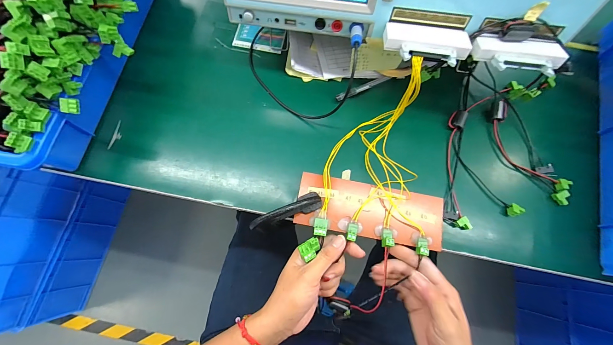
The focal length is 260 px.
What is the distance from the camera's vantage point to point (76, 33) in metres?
0.31

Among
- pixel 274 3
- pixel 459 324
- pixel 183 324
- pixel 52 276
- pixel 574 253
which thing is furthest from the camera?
pixel 183 324

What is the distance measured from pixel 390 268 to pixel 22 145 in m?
0.46

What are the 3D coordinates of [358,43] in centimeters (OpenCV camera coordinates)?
(6.2, -15.4, 30.9)

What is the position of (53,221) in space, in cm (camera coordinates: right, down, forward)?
(-77.5, 15.0, 79.3)

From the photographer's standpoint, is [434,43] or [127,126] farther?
[127,126]

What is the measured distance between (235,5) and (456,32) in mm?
267

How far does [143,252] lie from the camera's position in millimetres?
1043

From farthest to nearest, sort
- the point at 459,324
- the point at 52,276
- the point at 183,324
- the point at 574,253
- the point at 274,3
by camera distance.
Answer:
the point at 183,324
the point at 52,276
the point at 574,253
the point at 274,3
the point at 459,324

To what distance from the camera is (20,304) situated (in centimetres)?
75.2

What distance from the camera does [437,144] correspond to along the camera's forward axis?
40.4 centimetres

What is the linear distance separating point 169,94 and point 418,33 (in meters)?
0.37

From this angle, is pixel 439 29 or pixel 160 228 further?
pixel 160 228

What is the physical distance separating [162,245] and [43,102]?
868mm

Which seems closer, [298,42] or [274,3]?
[274,3]

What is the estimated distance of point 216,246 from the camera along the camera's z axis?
1043 millimetres

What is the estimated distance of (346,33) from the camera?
33.4 cm

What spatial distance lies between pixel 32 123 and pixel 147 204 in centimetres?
85.0

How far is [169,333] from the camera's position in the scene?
3.173 feet

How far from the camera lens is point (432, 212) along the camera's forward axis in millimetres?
351

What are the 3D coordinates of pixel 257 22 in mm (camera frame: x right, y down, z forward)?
(-63, -195, 337)

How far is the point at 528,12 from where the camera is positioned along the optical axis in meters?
0.28

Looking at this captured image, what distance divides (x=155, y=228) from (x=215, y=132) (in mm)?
851
